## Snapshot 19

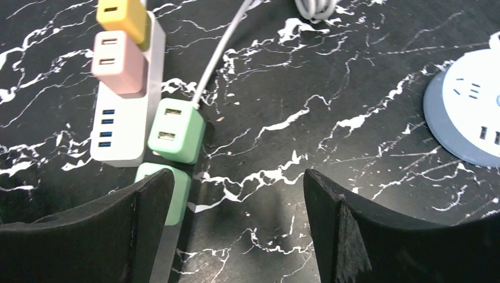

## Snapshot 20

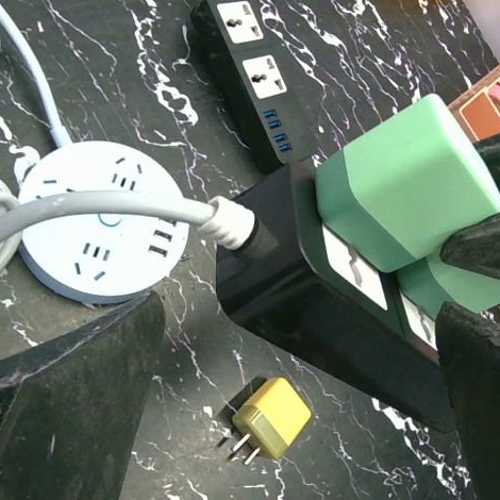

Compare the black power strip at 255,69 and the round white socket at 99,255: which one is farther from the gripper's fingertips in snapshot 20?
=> black power strip
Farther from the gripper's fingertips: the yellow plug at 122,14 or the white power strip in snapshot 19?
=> yellow plug
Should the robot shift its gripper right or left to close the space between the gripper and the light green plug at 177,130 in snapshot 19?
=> left
